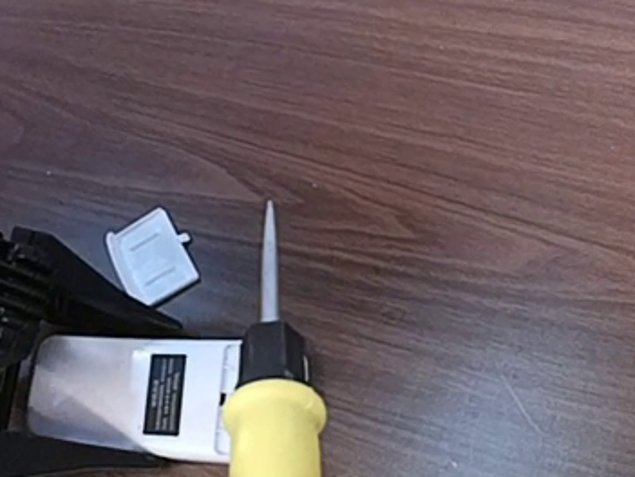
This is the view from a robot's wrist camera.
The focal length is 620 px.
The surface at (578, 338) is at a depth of 25.3cm.
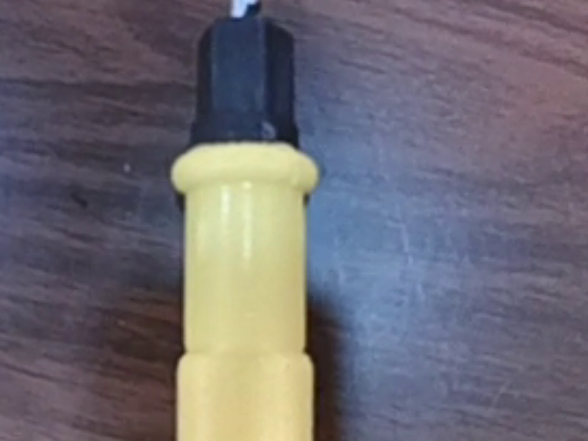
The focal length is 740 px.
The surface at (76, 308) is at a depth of 10.2cm.
